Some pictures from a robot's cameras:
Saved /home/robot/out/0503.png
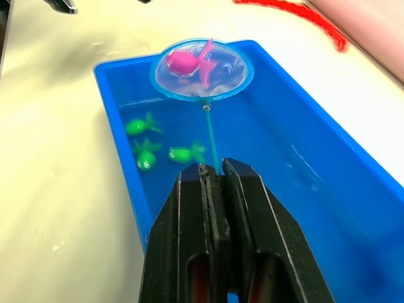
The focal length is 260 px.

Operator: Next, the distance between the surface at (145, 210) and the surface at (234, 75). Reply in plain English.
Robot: Estimated: 0.116 metres.
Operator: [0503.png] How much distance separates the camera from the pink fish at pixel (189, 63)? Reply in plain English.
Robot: Looks like 0.195 metres.
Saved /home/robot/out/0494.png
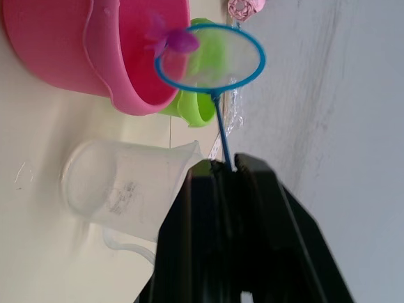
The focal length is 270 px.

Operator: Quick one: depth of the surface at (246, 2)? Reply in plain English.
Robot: Depth: 0.608 metres.
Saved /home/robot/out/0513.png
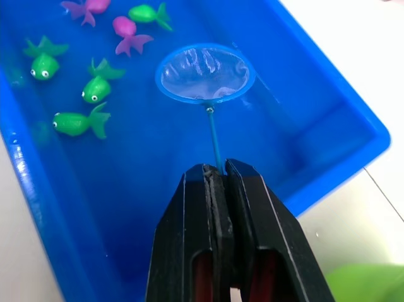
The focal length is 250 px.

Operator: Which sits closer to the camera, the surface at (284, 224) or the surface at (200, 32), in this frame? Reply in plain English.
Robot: Going with the surface at (284, 224).
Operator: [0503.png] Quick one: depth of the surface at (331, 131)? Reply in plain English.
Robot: Somewhere near 0.253 metres.
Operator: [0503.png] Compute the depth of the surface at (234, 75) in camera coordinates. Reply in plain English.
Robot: The depth is 0.190 metres.
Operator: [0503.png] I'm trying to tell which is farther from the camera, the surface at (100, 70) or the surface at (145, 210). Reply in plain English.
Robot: That would be the surface at (100, 70).
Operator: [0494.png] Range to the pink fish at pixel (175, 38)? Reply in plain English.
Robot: The pink fish at pixel (175, 38) sits about 0.208 metres away.
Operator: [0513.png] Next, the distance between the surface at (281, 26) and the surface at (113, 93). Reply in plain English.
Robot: Roughly 0.148 metres in a straight line.
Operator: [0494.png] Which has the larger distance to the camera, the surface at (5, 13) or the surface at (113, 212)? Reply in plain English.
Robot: The surface at (113, 212) is further away.
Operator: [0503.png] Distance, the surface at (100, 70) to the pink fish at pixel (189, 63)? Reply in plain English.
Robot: Estimated: 0.114 metres.
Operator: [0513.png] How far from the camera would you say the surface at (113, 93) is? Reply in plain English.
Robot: Looks like 0.203 metres.
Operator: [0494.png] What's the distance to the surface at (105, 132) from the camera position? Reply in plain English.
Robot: Maybe 0.306 metres.
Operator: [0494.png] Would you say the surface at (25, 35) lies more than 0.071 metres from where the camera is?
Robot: Yes.
